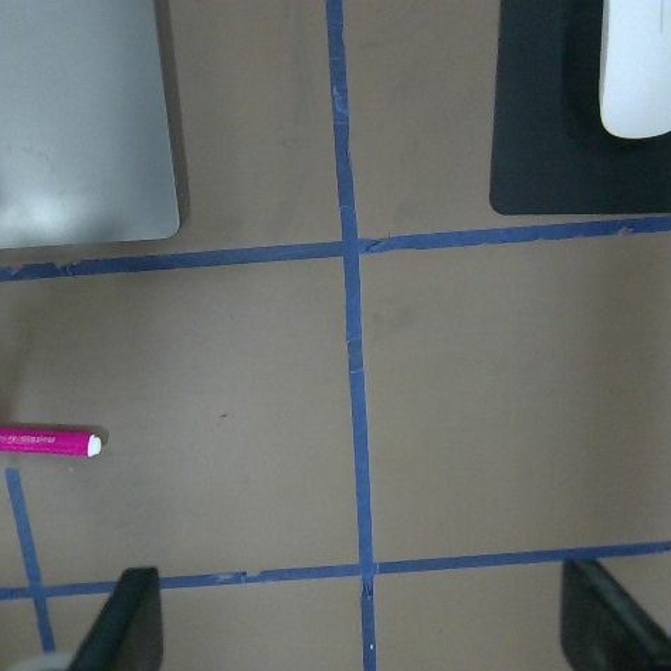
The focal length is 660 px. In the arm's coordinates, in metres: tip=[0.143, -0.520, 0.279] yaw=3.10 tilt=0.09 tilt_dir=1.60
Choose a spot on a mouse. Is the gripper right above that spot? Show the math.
Mouse: pixel (653, 39)
Spot straight below the gripper: (323, 339)
Offset right in the picture: about 0.190 m
Offset up in the picture: about 0.176 m
Picture right, in the arm's axes = (cos(yaw), sin(yaw)) = (cos(3.10), sin(3.10)) = (-0.999, 0.042)
Picture up, in the arm's axes = (-sin(yaw), cos(yaw)) = (-0.042, -0.999)
Move = offset right * picture right + offset up * picture up = 0.190 * (-0.999, 0.042) + 0.176 * (-0.042, -0.999) = (-0.197, -0.168) m
New position = tip + move = (0.143, -0.520) + (-0.197, -0.168) = (-0.054, -0.688) m
Distance to move = sqrt((-0.197)^2 + (-0.168)^2) = 0.259 m
Lined up (within 0.02 m)? 0.259 >= 0.02, so no
